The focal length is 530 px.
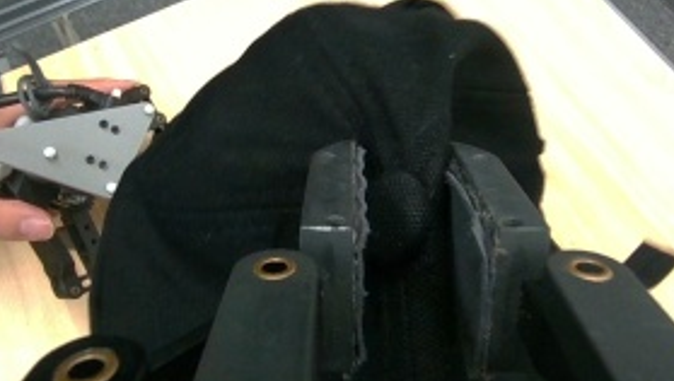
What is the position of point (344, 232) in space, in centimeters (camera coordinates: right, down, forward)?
(0.1, 0.6, 7.7)

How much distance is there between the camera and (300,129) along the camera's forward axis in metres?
0.12

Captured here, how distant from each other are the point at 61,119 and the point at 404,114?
0.723ft

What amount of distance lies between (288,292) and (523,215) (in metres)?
0.04

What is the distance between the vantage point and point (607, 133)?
1.418ft

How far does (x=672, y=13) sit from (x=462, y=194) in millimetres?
1486

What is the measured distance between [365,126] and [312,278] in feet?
0.18

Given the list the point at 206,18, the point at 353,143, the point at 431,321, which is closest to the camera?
the point at 431,321

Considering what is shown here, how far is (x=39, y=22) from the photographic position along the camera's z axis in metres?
1.19

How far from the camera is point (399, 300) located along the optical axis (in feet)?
0.31

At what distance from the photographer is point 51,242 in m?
0.32

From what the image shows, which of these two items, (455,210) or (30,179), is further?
(30,179)

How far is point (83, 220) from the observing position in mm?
326

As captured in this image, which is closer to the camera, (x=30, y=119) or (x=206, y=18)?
(x=30, y=119)

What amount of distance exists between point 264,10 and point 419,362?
42.9cm

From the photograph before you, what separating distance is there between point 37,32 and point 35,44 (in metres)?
0.03

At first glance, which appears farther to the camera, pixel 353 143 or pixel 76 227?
pixel 76 227

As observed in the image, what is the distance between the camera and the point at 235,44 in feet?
1.49

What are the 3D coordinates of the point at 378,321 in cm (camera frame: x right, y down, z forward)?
(0.7, 2.3, 9.4)

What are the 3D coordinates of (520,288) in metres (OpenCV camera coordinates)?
(0.027, 0.014, 0.078)

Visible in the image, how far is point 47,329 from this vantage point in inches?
14.45

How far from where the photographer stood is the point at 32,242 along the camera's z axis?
0.32 meters

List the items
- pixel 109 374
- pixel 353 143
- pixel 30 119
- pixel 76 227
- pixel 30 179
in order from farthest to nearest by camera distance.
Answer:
1. pixel 76 227
2. pixel 30 179
3. pixel 30 119
4. pixel 353 143
5. pixel 109 374
